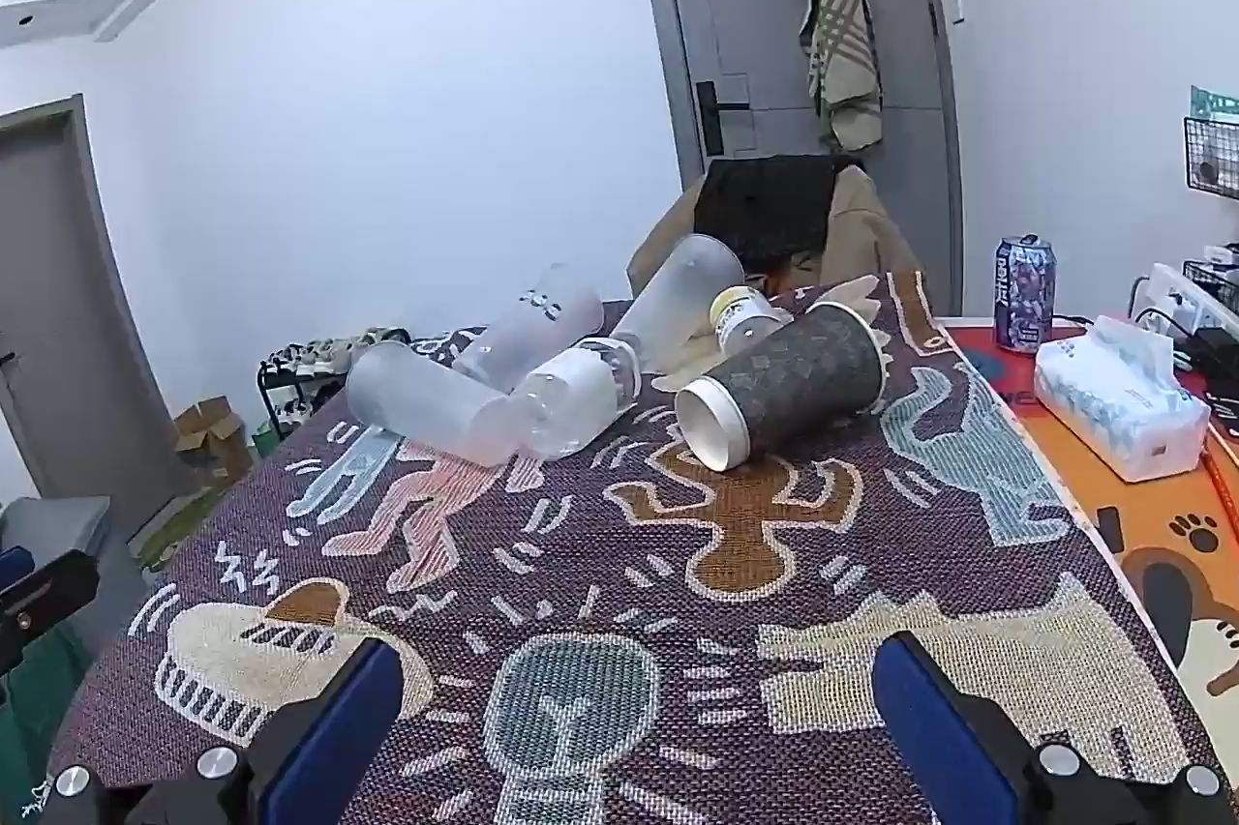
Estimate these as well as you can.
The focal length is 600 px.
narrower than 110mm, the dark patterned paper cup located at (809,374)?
Yes.

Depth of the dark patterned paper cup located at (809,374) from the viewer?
373mm.

